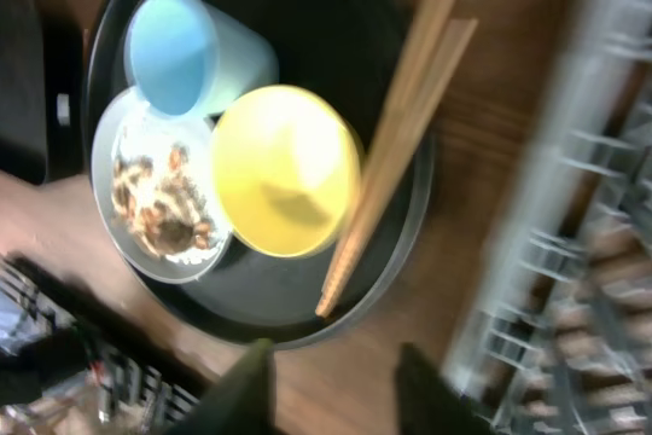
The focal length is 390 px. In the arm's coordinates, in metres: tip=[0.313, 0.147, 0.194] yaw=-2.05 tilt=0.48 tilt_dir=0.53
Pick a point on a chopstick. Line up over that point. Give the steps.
Chopstick: at (414, 97)
Going straight down, the gripper lands at: (450, 218)
Error right in the image ≈ -0.023 m
Error up in the image ≈ 0.081 m
Image right, in the arm's axes = (cos(yaw), sin(yaw)) = (cos(-2.05), sin(-2.05)) = (-0.461, -0.887)
Image up, in the arm's axes = (-sin(yaw), cos(yaw)) = (0.887, -0.461)
Move = error right × image right + error up × image up = -0.023 × (-0.461, -0.887) + 0.081 × (0.887, -0.461) = (0.082, -0.017) m
New position = tip + move = (0.313, 0.147) + (0.082, -0.017) = (0.395, 0.130) m
Distance to move = √(0.082² + (-0.017)²) = 0.084 m
Lined up already (within 0.02 m)? 0.084 ≥ 0.02, so no
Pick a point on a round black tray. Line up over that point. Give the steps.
Round black tray: at (333, 38)
Going straight down, the gripper lands at: (450, 218)
Error right in the image ≈ -0.091 m
Error up in the image ≈ 0.129 m
Image right, in the arm's axes = (cos(yaw), sin(yaw)) = (cos(-2.05), sin(-2.05)) = (-0.461, -0.887)
Image up, in the arm's axes = (-sin(yaw), cos(yaw)) = (0.887, -0.461)
Move = error right × image right + error up × image up = -0.091 × (-0.461, -0.887) + 0.129 × (0.887, -0.461) = (0.156, 0.021) m
New position = tip + move = (0.313, 0.147) + (0.156, 0.021) = (0.469, 0.168) m
Distance to move = √(0.156² + 0.021²) = 0.157 m
Lined up already (within 0.02 m)? 0.157 ≥ 0.02, so no
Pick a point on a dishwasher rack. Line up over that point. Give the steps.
Dishwasher rack: at (557, 338)
Going straight down, the gripper lands at: (450, 218)
Error right in the image ≈ 0.073 m
Error up in the image ≈ -0.073 m
Image right, in the arm's axes = (cos(yaw), sin(yaw)) = (cos(-2.05), sin(-2.05)) = (-0.461, -0.887)
Image up, in the arm's axes = (-sin(yaw), cos(yaw)) = (0.887, -0.461)
Move = error right × image right + error up × image up = 0.073 × (-0.461, -0.887) + (-0.073) × (0.887, -0.461) = (-0.098, -0.031) m
New position = tip + move = (0.313, 0.147) + (-0.098, -0.031) = (0.215, 0.116) m
Distance to move = √((-0.098)² + (-0.031)²) = 0.103 m
Lined up already (within 0.02 m)? 0.103 ≥ 0.02, so no
